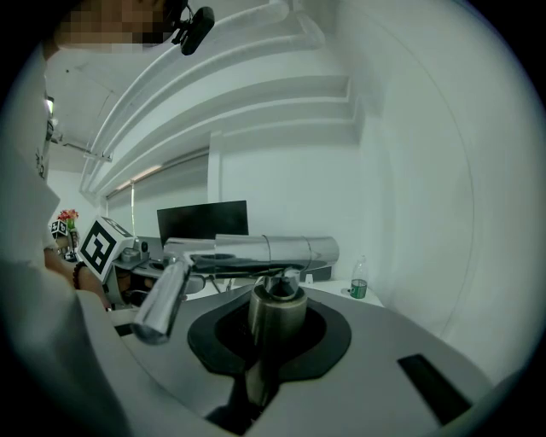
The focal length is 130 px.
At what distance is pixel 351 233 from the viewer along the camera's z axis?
661mm

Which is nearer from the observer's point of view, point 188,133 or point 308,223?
point 308,223

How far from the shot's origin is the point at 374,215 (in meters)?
0.578

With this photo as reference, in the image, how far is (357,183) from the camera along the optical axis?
65.0 centimetres

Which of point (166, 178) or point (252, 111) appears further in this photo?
point (166, 178)

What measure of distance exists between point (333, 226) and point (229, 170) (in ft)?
2.371

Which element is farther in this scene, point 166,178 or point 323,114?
point 166,178

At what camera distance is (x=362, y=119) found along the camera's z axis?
1.826ft

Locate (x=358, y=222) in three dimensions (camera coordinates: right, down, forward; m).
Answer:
(0.481, 0.025, 0.654)

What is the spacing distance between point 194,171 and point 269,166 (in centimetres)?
80.4

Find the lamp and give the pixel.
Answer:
(257, 250)

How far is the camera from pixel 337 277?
67.0 centimetres

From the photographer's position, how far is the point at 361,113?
54.8 centimetres

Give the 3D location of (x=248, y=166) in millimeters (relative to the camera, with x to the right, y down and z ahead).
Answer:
(-156, -316, 760)

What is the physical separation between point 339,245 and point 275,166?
1.942ft

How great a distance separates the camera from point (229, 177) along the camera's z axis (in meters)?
0.786

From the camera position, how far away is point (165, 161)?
43.69 inches

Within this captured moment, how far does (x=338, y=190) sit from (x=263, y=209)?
1.452ft
